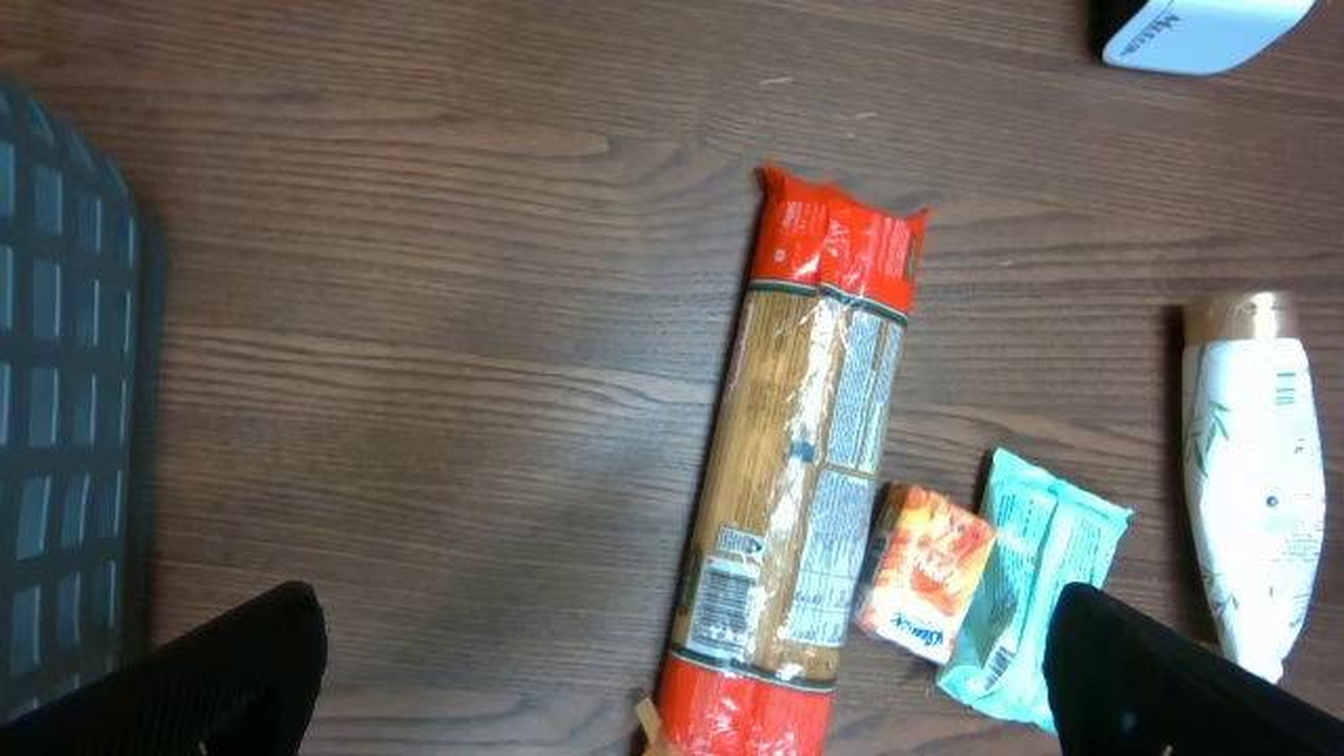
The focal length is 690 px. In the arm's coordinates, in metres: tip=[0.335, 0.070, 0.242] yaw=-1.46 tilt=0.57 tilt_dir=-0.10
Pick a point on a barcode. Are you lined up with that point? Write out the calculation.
Barcode: pixel (721, 618)
Going straight down, the gripper lands at: (605, 496)
Gap right in the picture ≈ 0.053 m
Gap up in the picture ≈ -0.053 m
Picture right, in the arm's axes = (cos(yaw), sin(yaw)) = (cos(-1.46), sin(-1.46)) = (0.111, -0.994)
Picture up, in the arm's axes = (-sin(yaw), cos(yaw)) = (0.994, 0.111)
Move = gap right × picture right + gap up × picture up = 0.053 × (0.111, -0.994) + (-0.053) × (0.994, 0.111) = (-0.047, -0.059) m
Goal = tip + move = (0.335, 0.070) + (-0.047, -0.059) = (0.288, 0.011) m
Distance to move = √((-0.047)² + (-0.059)²) = 0.075 m
Lined up (within 0.02 m)? 0.075 ≥ 0.02, so no
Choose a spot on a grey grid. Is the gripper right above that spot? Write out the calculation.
Grey grid: pixel (68, 208)
Going straight down, the gripper lands at: (605, 496)
Gap right in the picture ≈ -0.204 m
Gap up in the picture ≈ 0.110 m
Picture right, in the arm's axes = (cos(yaw), sin(yaw)) = (cos(-1.46), sin(-1.46)) = (0.111, -0.994)
Picture up, in the arm's axes = (-sin(yaw), cos(yaw)) = (0.994, 0.111)
Move = gap right × picture right + gap up × picture up = -0.204 × (0.111, -0.994) + 0.110 × (0.994, 0.111) = (0.087, 0.215) m
Goal = tip + move = (0.335, 0.070) + (0.087, 0.215) = (0.422, 0.285) m
Distance to move = √(0.087² + 0.215²) = 0.232 m
Lined up (within 0.02 m)? 0.232 ≥ 0.02, so no
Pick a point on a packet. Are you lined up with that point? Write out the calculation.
Packet: pixel (1061, 526)
Going straight down, the gripper lands at: (605, 496)
Gap right in the picture ≈ 0.233 m
Gap up in the picture ≈ -0.012 m
Picture right, in the arm's axes = (cos(yaw), sin(yaw)) = (cos(-1.46), sin(-1.46)) = (0.111, -0.994)
Picture up, in the arm's axes = (-sin(yaw), cos(yaw)) = (0.994, 0.111)
Move = gap right × picture right + gap up × picture up = 0.233 × (0.111, -0.994) + (-0.012) × (0.994, 0.111) = (0.014, -0.233) m
Goal = tip + move = (0.335, 0.070) + (0.014, -0.233) = (0.349, -0.163) m
Distance to move = √(0.014² + (-0.233)²) = 0.233 m
Lined up (within 0.02 m)? 0.233 ≥ 0.02, so no
